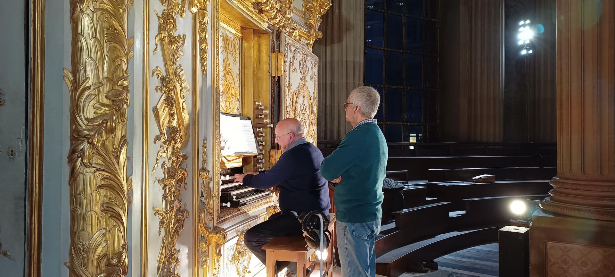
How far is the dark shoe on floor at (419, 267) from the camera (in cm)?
425.0
